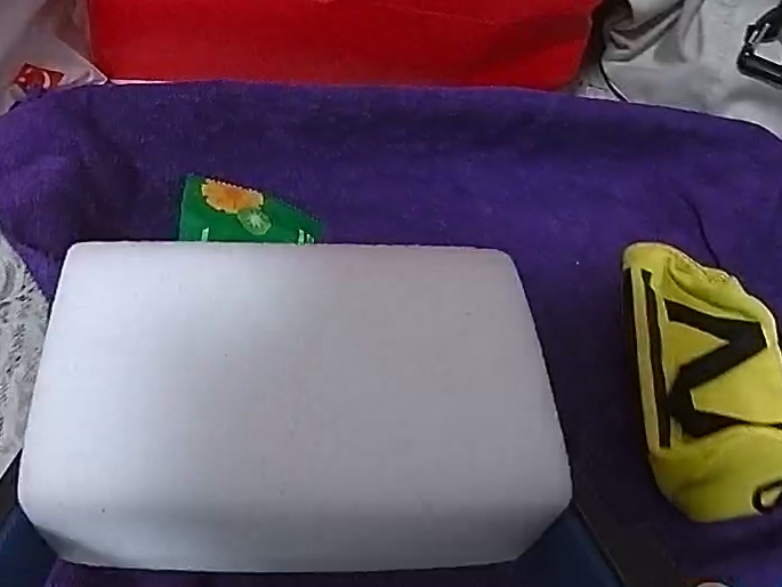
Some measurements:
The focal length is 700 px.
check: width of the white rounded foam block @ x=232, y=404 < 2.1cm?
nope

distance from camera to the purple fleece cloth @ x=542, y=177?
~29.0cm

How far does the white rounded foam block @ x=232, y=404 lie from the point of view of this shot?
~9.8cm

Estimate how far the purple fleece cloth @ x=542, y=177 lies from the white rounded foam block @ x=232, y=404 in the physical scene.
~23.3cm

